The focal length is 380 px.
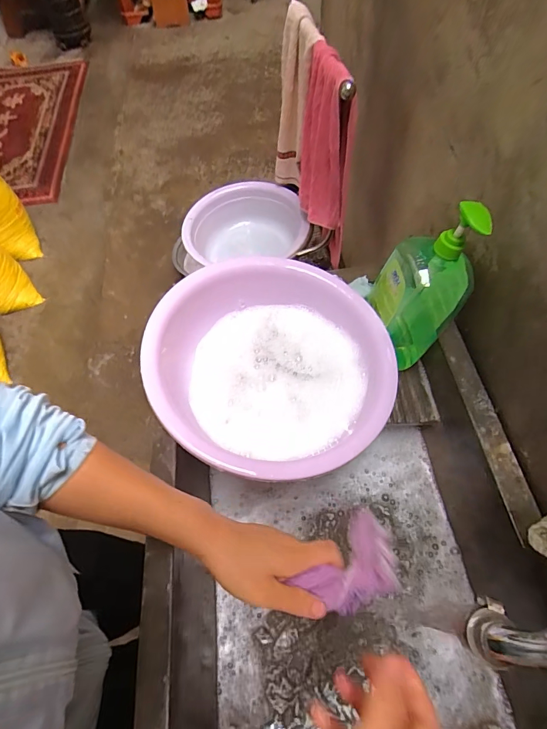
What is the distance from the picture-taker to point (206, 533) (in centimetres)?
31.8

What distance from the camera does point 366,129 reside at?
3.033ft

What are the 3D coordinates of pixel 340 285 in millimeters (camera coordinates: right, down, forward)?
(109, -128, 615)

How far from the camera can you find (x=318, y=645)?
0.576 meters

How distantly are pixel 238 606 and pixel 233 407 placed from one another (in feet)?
1.064

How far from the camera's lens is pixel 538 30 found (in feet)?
1.270

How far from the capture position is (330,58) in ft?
2.231

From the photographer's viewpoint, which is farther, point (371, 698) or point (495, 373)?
point (495, 373)

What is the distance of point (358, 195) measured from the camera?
101.0cm

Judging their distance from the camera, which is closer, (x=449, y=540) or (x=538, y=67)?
(x=538, y=67)

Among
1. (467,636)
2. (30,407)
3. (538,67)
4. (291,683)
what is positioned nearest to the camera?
(467,636)

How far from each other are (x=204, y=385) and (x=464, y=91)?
562 millimetres

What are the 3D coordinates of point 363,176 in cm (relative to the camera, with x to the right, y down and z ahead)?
(23.1, -48.4, 97.9)

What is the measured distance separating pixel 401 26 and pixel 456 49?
296 millimetres

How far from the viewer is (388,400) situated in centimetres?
53.0

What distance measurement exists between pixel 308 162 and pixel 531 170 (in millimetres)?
561

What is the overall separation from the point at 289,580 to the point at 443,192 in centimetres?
60.9

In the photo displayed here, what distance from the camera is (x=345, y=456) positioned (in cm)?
46.5

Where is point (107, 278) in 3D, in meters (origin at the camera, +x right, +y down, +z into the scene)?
(-0.825, -0.426, 1.881)

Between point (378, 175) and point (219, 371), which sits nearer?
point (219, 371)

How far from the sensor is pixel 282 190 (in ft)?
3.658

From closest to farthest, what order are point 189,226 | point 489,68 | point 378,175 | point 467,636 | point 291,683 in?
point 467,636, point 489,68, point 291,683, point 378,175, point 189,226

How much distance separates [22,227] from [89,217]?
339 mm
